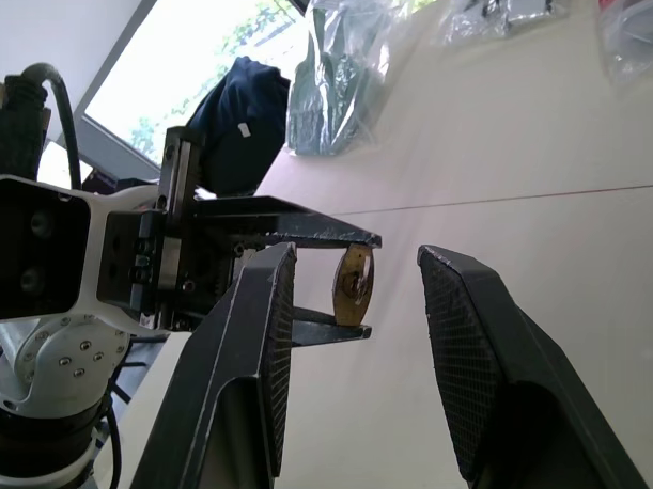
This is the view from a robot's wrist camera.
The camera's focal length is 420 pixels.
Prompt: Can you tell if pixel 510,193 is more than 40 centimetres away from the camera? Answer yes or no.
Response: no

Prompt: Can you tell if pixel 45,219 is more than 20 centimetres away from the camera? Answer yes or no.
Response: no

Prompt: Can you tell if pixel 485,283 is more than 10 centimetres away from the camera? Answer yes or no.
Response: no

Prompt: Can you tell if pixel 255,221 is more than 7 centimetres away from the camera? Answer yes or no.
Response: yes

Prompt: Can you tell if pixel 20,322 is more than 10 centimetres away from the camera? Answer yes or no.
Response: yes

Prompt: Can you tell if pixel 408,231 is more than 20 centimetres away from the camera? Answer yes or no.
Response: yes

